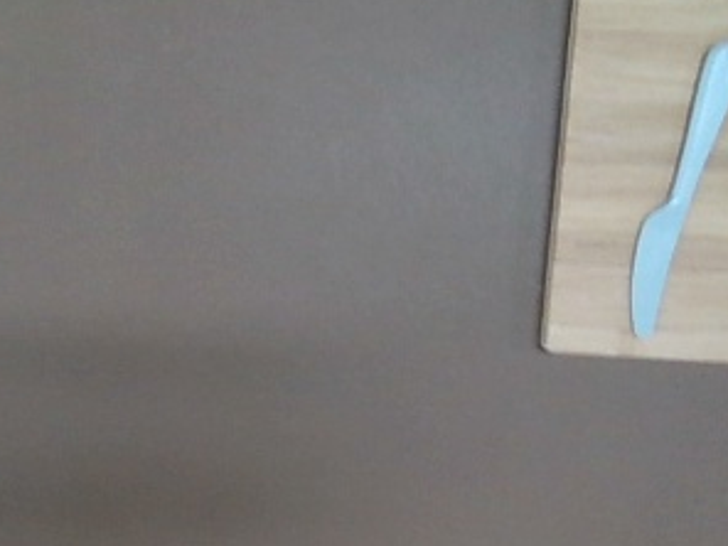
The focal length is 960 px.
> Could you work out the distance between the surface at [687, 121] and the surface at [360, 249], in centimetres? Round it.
Approximately 20 cm.
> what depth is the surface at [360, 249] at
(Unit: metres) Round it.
The camera is 0.60 m from the surface at [360, 249].
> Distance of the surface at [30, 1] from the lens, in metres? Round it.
Its depth is about 0.58 m.
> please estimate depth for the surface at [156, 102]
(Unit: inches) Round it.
About 23 in.
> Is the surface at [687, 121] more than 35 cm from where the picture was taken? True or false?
true
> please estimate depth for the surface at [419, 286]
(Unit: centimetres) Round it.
It's roughly 60 cm from the lens.
